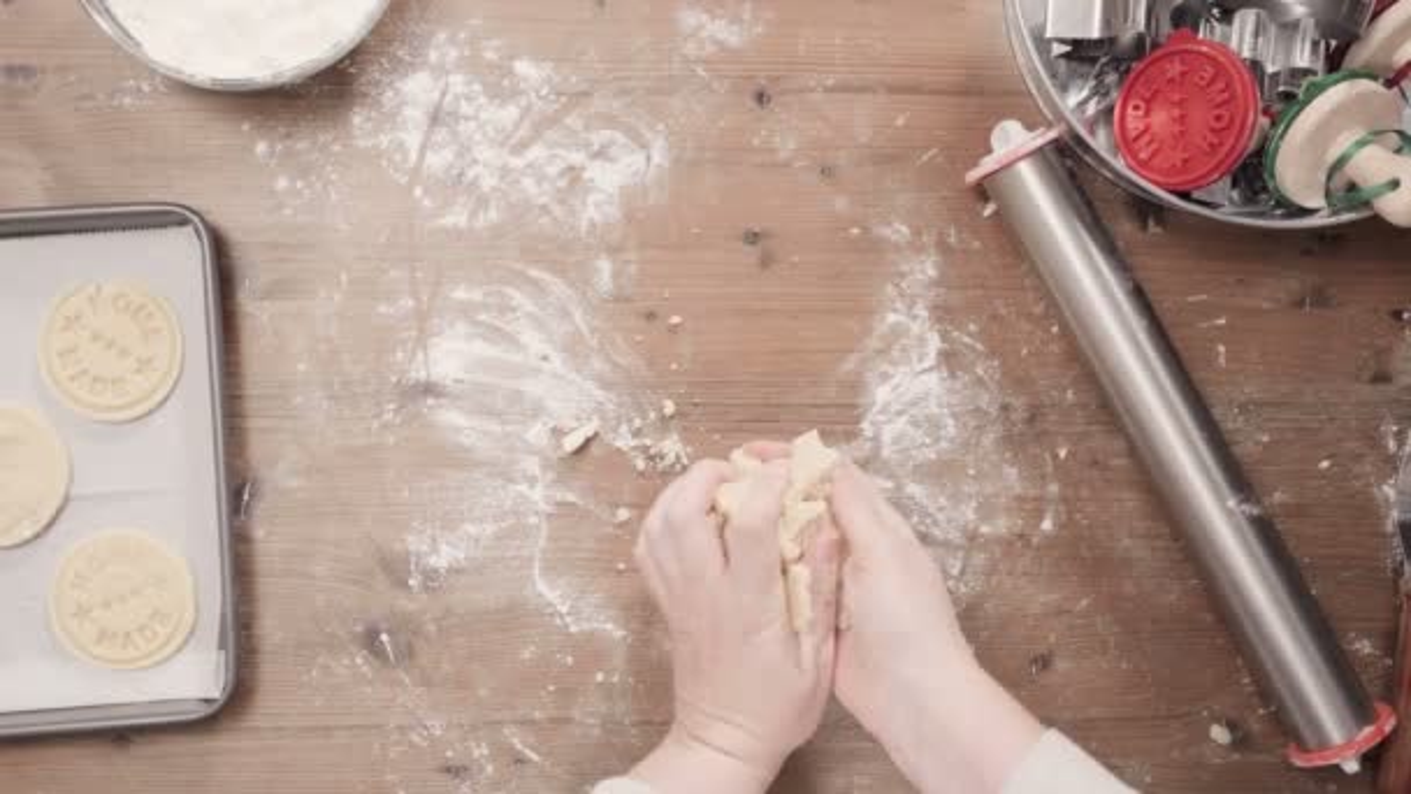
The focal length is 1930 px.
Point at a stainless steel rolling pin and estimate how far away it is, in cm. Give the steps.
Position in the image: (1187, 456)
Endpoints: (1001, 126), (1358, 767)
Span in the image = √((1358 − 1001)² + (767 − 126)²) = 734 px
Real span ≈ 40.7 cm
Depth = focal length × real span / span in the image = 1930 × 40.7 / 734 = 107.0 cm
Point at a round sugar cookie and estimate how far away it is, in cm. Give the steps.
Position in the image: (112, 351)
Endpoints: (42, 333), (179, 370)
Span in the image = √((179 − 42)² + (370 − 333)²) = 142 px
Real span ≈ 7.8 cm
Depth = focal length × real span / span in the image = 1930 × 7.8 / 142 = 106.0 cm
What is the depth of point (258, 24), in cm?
104.8
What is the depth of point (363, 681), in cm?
107.4
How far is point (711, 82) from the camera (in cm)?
109.1
